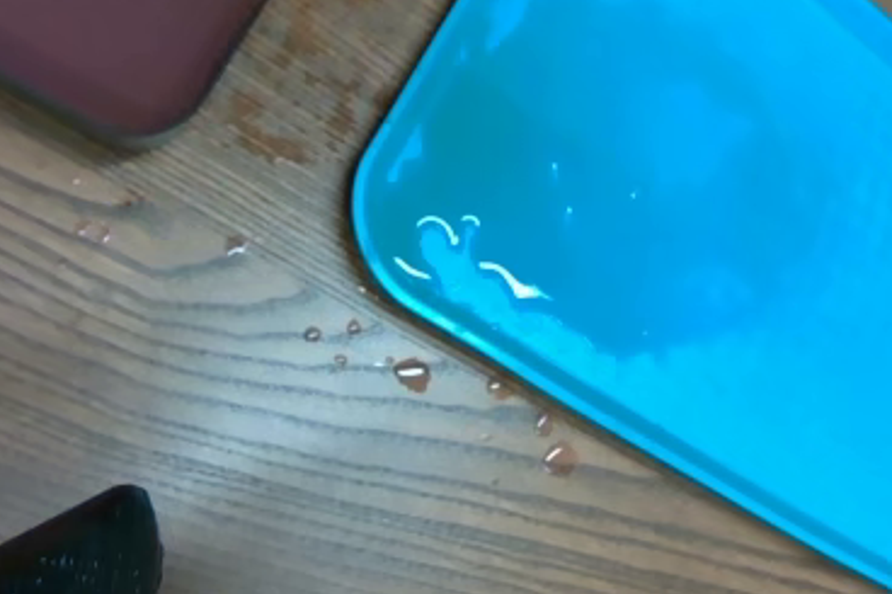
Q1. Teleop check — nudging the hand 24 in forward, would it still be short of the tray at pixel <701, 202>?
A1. No.

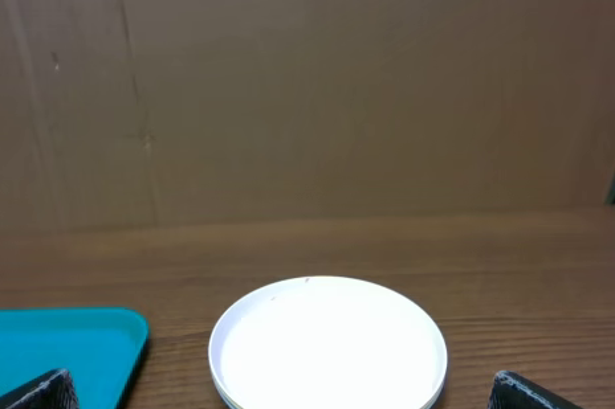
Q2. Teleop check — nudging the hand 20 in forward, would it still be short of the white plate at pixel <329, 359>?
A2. No.

